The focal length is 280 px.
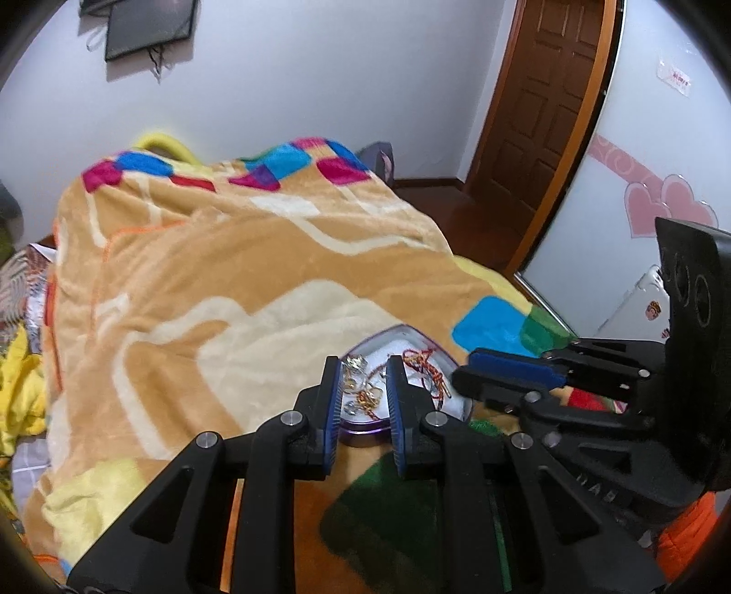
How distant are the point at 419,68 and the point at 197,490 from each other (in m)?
1.89

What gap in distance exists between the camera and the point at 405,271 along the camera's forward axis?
31.7cm

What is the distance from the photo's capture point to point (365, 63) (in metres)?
1.12

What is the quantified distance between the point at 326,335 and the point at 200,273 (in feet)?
0.46

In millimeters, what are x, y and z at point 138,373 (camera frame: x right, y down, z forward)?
(-182, 63, 164)

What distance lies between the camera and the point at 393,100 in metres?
1.37

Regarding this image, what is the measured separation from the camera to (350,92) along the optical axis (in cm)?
122.1

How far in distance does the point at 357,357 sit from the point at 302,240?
15.9 cm

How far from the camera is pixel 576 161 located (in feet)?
2.54

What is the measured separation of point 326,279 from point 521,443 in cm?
23.9

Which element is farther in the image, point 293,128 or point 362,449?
point 293,128

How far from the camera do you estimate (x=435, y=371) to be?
0.20 m

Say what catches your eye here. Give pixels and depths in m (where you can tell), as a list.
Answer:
- brown door (544, 101): 1.203 m
- heart-shaped tin (450, 366)

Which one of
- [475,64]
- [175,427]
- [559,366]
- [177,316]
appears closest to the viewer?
[559,366]

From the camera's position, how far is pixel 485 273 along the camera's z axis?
344mm

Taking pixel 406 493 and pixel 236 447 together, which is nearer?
pixel 236 447

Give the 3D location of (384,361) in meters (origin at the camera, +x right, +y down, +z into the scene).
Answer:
(0.014, 0.050, 0.210)

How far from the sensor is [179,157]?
0.97m
